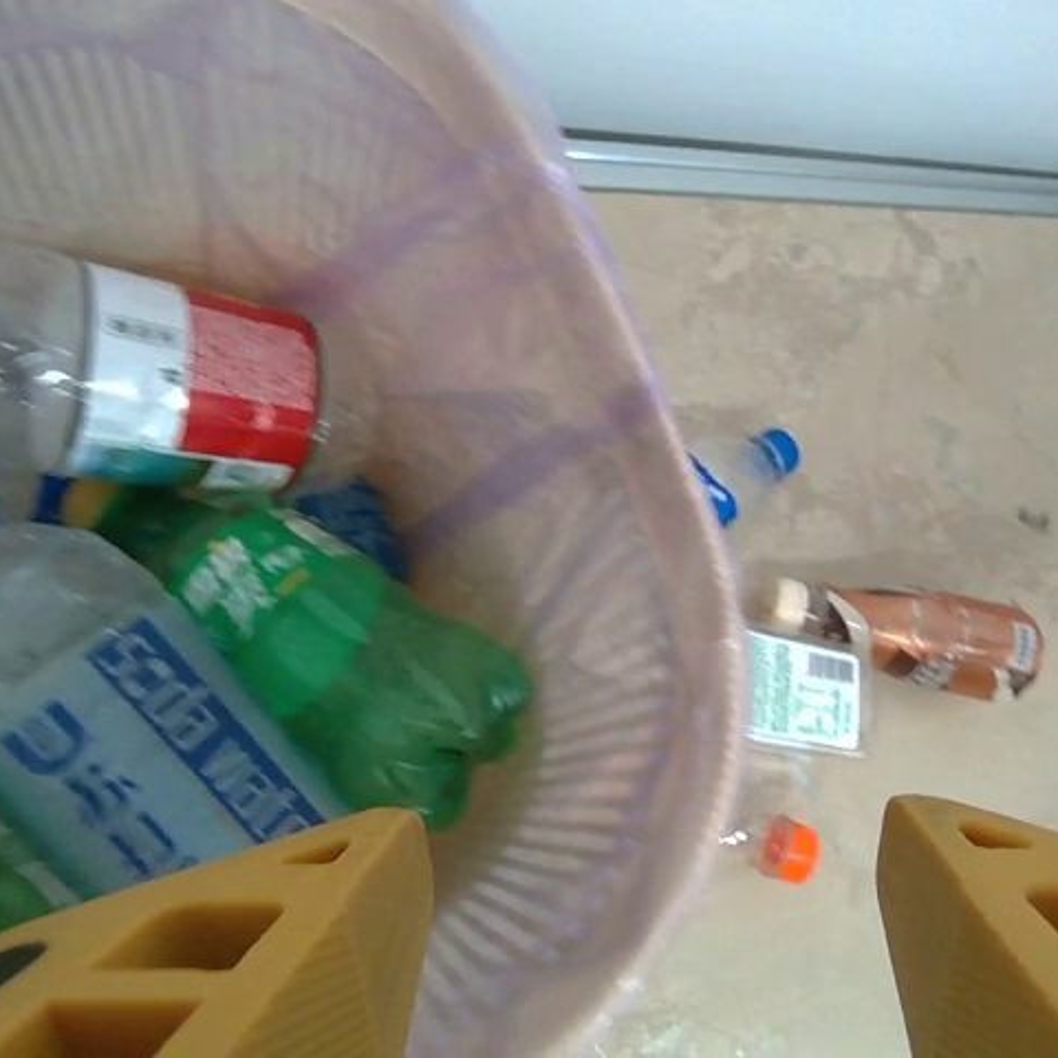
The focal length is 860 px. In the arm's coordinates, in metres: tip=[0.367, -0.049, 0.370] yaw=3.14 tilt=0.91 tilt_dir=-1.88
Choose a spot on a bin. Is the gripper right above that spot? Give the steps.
Bin: pixel (682, 554)
Going straight down, the gripper lands at: (368, 868)
Offset right in the picture ≈ 0.031 m
Offset up in the picture ≈ 0.057 m
Picture right, in the arm's axes = (cos(yaw), sin(yaw)) = (cos(3.14), sin(3.14)) = (-1.000, 0.002)
Picture up, in the arm's axes = (-sin(yaw), cos(yaw)) = (-0.002, -1.000)
Move = offset right × picture right + offset up × picture up = 0.031 × (-1.000, 0.002) + 0.057 × (-0.002, -1.000) = (-0.031, -0.057) m
Target = tip + move = (0.367, -0.049) + (-0.031, -0.057) = (0.336, -0.106) m
Distance to move = √((-0.031)² + (-0.057)²) = 0.065 m
Lined up (within 0.02 m)? 0.065 ≥ 0.02, so no
